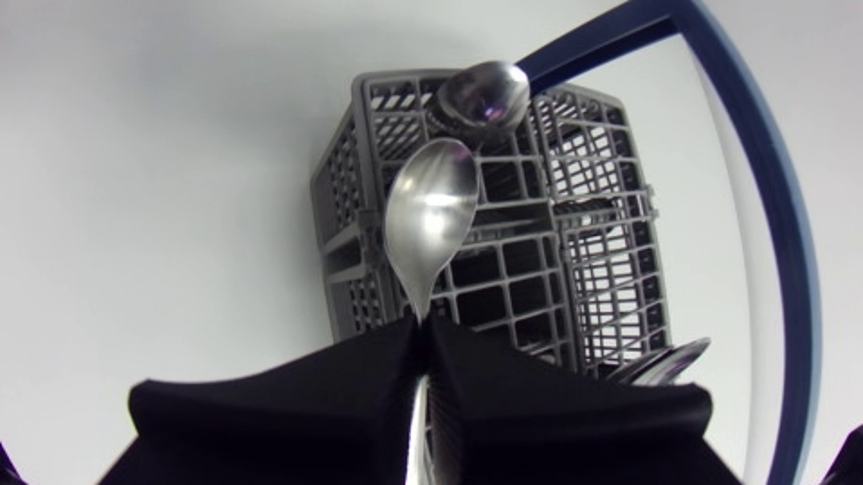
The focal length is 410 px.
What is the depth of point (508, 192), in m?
0.158
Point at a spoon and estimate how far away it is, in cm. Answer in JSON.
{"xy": [449, 192], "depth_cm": 11.9}
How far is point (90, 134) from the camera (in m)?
0.185
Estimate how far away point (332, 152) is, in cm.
18.5
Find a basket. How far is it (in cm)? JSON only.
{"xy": [548, 282], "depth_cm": 15.1}
